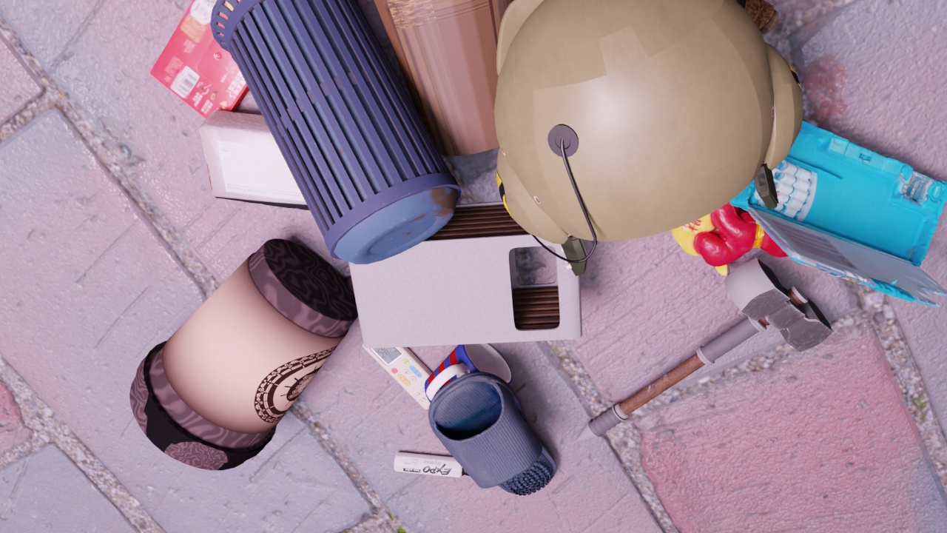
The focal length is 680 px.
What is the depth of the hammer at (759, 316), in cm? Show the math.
Edge pixels: (579, 437), (832, 330)
Real size across the line of sight ~ 31.8 cm
Size in pixels = sqrt((832 - 579)**2 + (437 - 330)**2) = 275 px
Distance from the camera = focal length * real size / size in pixels = 680 * 31.8 / 275 = 78.6 cm
